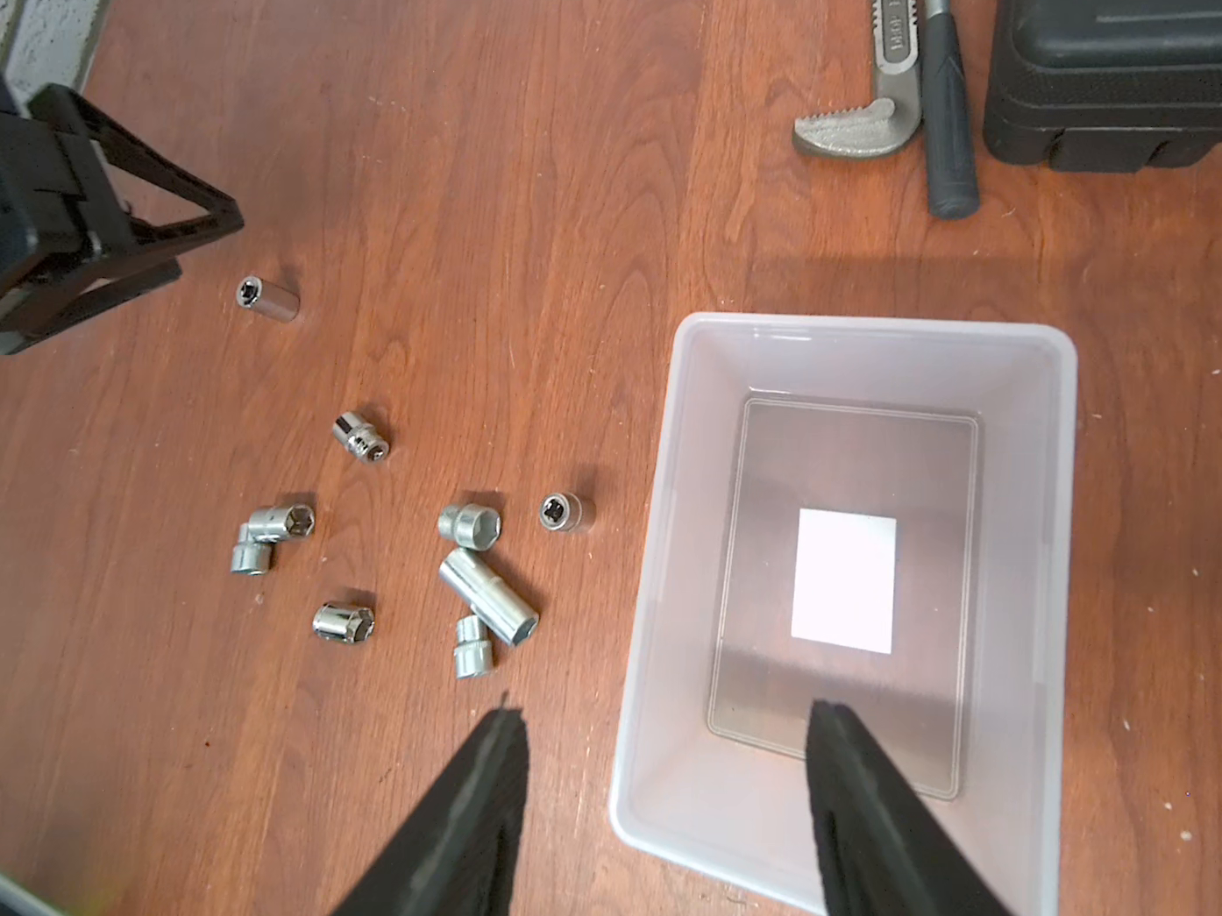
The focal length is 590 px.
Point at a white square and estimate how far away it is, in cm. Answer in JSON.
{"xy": [842, 581], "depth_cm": 22.4}
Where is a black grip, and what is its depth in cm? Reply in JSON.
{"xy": [948, 100], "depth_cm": 24.0}
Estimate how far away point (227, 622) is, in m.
0.324
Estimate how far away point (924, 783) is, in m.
0.202
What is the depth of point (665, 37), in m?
0.307
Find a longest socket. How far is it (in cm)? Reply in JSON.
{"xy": [486, 585], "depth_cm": 26.2}
